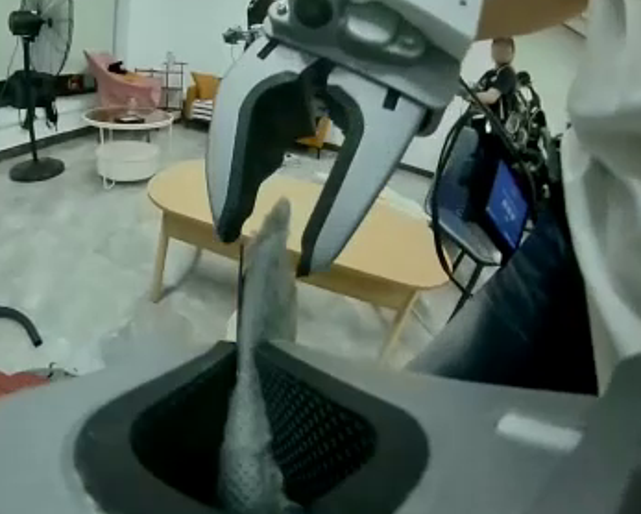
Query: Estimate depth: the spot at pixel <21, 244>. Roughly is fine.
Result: Around 3 feet.
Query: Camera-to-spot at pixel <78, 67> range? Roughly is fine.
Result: Around 6 feet.
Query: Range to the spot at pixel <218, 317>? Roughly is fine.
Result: Around 3 feet.
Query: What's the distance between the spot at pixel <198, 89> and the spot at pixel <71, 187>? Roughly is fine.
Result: Around 7 feet.
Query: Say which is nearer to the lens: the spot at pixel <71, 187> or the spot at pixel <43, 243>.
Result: The spot at pixel <43, 243>.
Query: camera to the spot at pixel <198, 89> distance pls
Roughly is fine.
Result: Around 9 feet.
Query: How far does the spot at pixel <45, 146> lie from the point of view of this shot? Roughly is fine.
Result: Around 5 feet.
